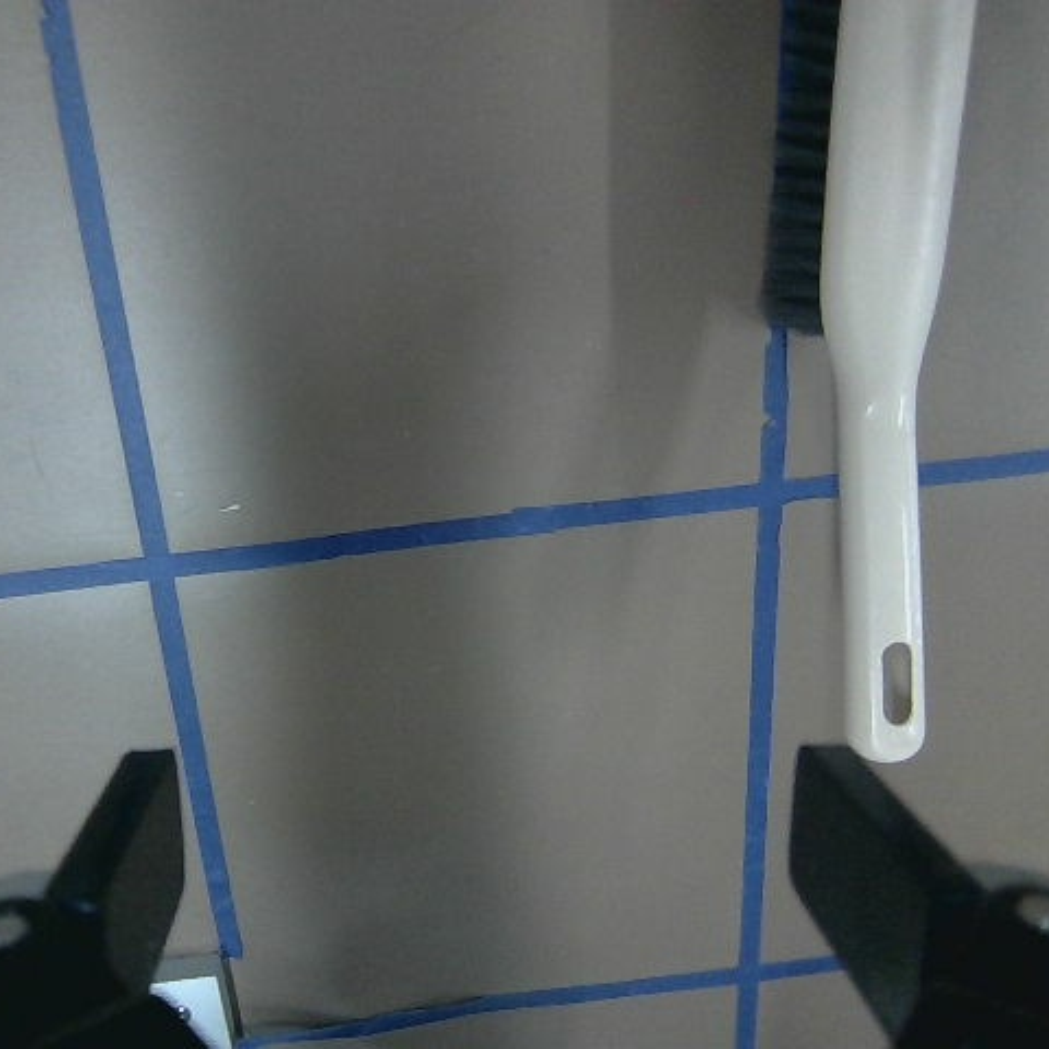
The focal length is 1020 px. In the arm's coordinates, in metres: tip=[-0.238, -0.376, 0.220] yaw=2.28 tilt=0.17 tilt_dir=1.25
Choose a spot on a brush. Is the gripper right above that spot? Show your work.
Brush: at (870, 86)
Going straight down, the gripper lands at: (399, 410)
Gap right in the picture ≈ 0.137 m
Gap up in the picture ≈ 0.105 m
Picture right, in the arm's axes = (cos(yaw), sin(yaw)) = (cos(2.28), sin(2.28)) = (-0.651, 0.759)
Picture up, in the arm's axes = (-sin(yaw), cos(yaw)) = (-0.759, -0.651)
Move = gap right × picture right + gap up × picture up = 0.137 × (-0.651, 0.759) + 0.105 × (-0.759, -0.651) = (-0.169, 0.036) m
Goal = tip + move = (-0.238, -0.376) + (-0.169, 0.036) = (-0.407, -0.340) m
Distance to move = √((-0.169)² + 0.036²) = 0.173 m
Lined up (within 0.02 m)? 0.173 ≥ 0.02, so no
